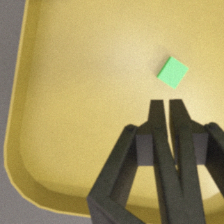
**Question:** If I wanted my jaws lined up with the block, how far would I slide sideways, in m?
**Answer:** 0.012 meters right

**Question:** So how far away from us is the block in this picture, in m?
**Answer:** 0.225 meters

